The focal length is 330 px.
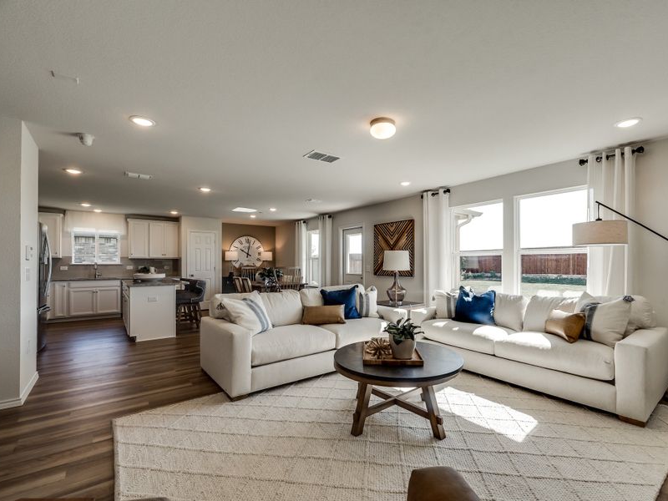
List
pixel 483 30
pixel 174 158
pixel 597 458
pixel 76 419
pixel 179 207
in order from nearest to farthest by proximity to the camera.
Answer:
1. pixel 483 30
2. pixel 597 458
3. pixel 76 419
4. pixel 174 158
5. pixel 179 207

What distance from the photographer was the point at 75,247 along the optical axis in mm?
7801

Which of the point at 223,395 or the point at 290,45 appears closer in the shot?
the point at 290,45

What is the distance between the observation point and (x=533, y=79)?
2146 mm

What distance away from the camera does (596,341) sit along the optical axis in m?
2.84

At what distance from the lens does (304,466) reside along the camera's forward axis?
201cm

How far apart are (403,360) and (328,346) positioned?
1.29 m

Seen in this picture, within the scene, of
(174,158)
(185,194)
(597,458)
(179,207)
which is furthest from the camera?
(179,207)

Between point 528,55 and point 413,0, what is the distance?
0.85 meters

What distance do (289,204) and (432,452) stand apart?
5.68 m

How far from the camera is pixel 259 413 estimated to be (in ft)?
8.92

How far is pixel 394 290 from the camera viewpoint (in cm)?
488

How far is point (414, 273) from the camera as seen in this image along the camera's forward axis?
589cm

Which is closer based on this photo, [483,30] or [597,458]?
[483,30]

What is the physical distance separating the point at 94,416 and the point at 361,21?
339 centimetres

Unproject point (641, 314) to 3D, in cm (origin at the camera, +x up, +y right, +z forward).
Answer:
(-59, 285, 293)

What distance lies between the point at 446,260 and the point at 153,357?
438 centimetres

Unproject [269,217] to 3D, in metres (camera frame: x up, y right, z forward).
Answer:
(0.89, -1.73, 9.07)

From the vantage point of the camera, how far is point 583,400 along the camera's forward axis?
267 cm

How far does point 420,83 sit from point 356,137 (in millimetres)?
1073

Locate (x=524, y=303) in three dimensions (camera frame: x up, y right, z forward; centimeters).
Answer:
(-60, 217, 365)

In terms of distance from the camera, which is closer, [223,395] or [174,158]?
[223,395]

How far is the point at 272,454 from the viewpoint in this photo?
2141 millimetres
